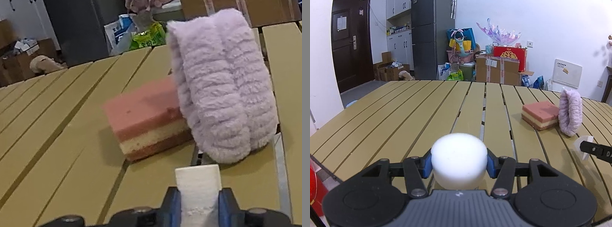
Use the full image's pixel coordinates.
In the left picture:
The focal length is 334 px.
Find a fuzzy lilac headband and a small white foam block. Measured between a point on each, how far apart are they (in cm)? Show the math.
Fuzzy lilac headband: pixel (225, 85), depth ≈ 21.2 cm
Small white foam block: pixel (198, 206), depth ≈ 13.4 cm
Gap in the image plane ≈ 5.9 cm
Depth gap = 21.2 - 13.4 = 7.8 cm
Distance = √(gap in the image plane² + depth gap²) = √(5.9² + 7.8²) = 9.8 cm
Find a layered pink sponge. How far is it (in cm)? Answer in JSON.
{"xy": [149, 119], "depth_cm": 25.1}
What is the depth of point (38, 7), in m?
2.625
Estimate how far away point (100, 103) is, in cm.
40.0
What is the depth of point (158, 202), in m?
0.214
